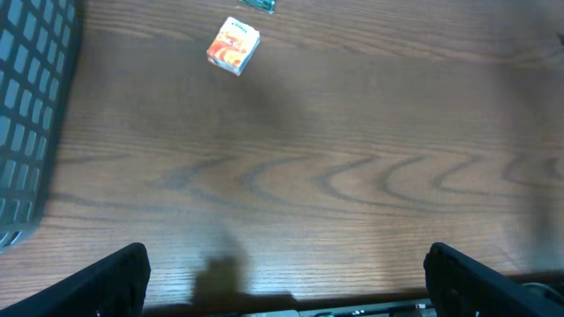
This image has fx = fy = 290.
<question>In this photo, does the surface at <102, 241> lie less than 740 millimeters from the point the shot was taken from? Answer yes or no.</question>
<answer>yes</answer>
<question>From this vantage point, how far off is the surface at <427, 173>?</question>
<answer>463 millimeters</answer>
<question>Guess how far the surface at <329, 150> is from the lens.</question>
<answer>440 millimeters</answer>
